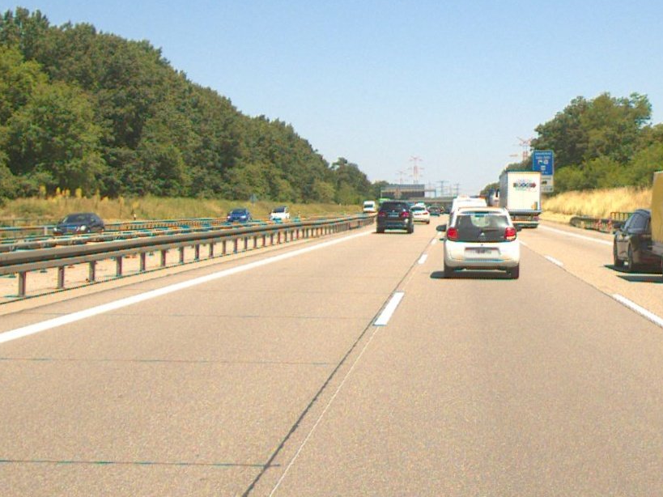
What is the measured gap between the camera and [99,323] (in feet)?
56.2

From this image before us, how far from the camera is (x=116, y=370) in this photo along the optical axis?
40.6 feet

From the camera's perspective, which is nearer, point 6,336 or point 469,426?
point 469,426

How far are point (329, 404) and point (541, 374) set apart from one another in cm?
250

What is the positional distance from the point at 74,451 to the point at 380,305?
1220cm

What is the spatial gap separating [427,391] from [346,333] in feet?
16.1

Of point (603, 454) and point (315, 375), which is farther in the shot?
point (315, 375)

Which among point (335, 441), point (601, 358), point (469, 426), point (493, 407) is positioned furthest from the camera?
point (601, 358)

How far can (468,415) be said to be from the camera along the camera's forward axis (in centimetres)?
967

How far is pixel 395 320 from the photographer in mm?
17941

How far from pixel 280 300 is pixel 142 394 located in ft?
34.7

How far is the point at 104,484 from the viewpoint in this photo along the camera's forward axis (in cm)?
739

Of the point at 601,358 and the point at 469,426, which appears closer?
the point at 469,426

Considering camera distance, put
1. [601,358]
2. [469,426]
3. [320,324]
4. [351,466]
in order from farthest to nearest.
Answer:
[320,324] → [601,358] → [469,426] → [351,466]

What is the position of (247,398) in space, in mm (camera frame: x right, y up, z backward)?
(-655, -1132, -10558)

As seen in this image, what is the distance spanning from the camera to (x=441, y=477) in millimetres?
7515

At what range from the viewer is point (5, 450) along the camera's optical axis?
8473 mm

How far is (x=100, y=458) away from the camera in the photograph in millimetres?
8158

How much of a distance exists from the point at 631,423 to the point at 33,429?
163 inches

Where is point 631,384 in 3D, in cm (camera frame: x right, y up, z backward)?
(262, -114, -1128)

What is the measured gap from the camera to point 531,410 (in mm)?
9984

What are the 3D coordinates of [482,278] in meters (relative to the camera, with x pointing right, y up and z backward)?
(3.19, -0.63, -27.66)

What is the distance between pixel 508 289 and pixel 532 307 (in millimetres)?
4949
